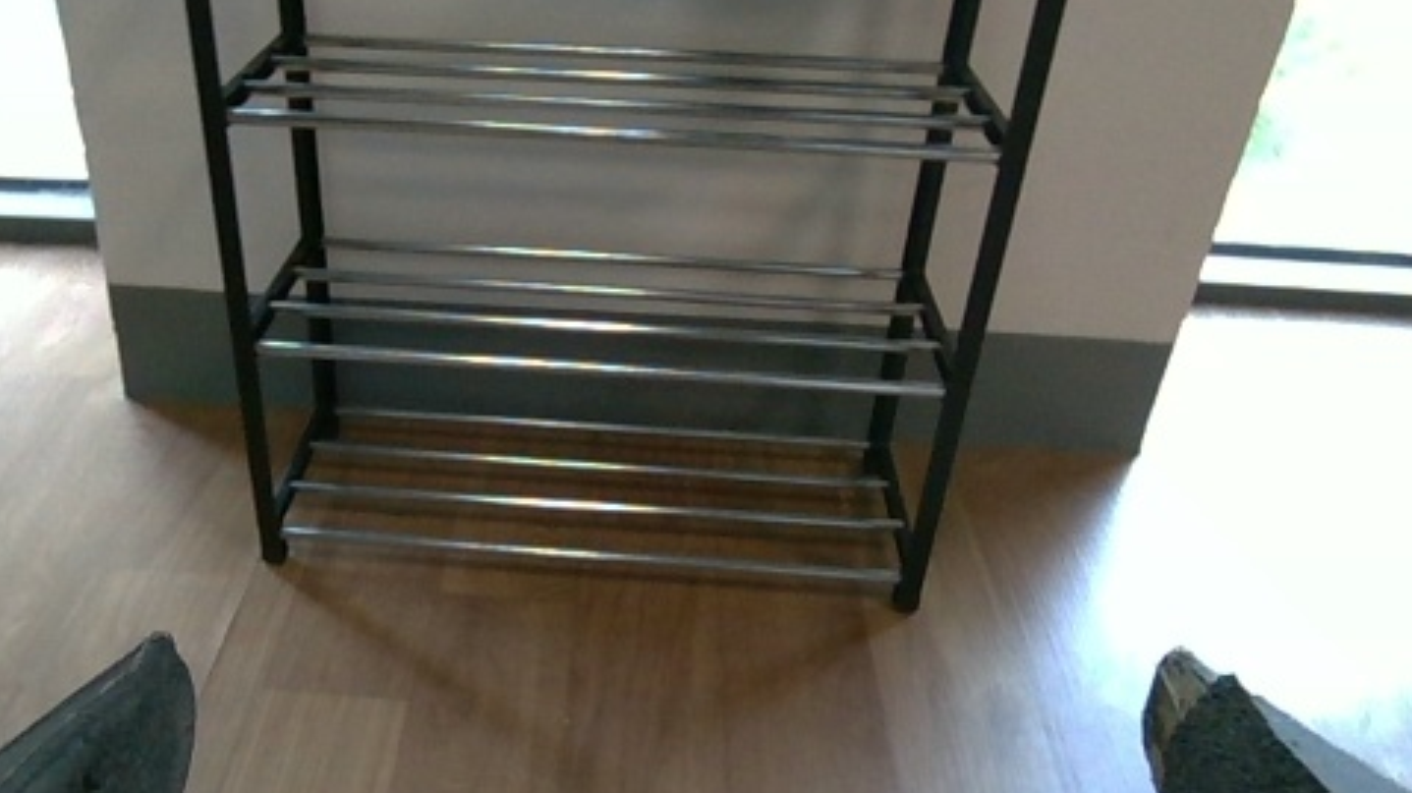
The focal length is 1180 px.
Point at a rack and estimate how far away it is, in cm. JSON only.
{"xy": [703, 487], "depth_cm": 103.4}
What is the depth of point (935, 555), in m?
0.958
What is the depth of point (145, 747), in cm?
9.0
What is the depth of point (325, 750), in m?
0.773
